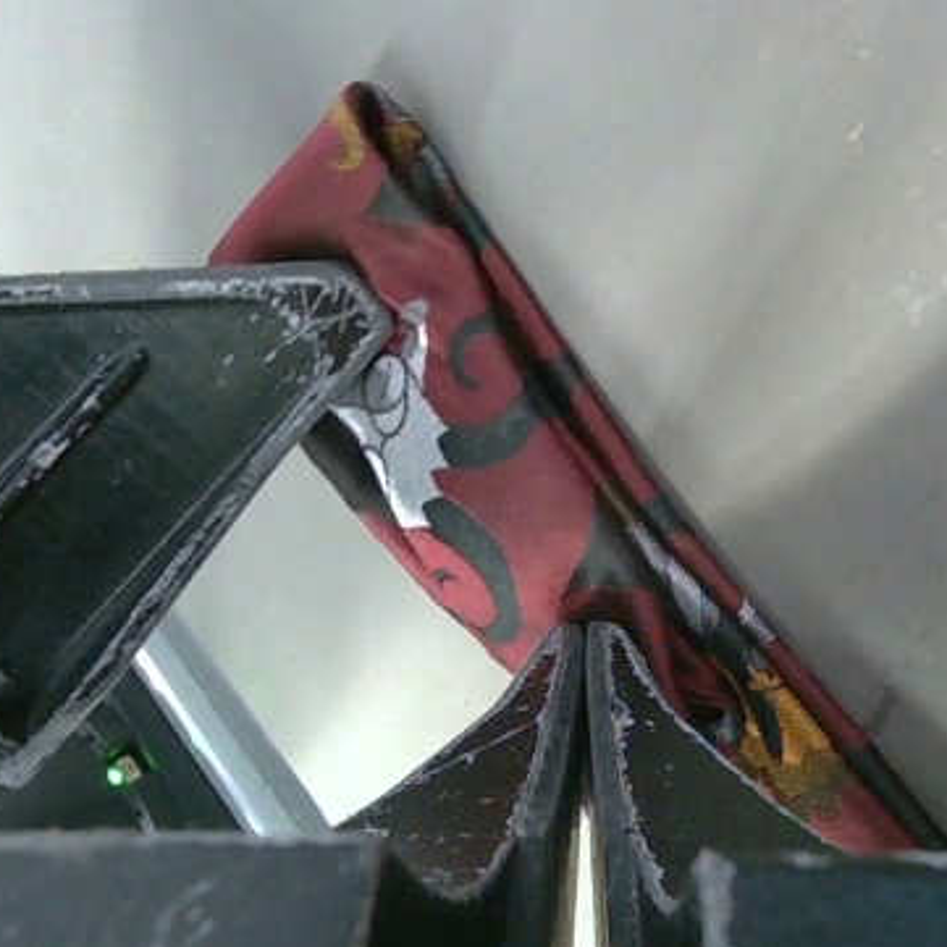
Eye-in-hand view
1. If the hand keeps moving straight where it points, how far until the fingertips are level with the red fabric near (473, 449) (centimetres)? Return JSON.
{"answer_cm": 2.3}
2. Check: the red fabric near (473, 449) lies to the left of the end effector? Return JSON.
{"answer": true}
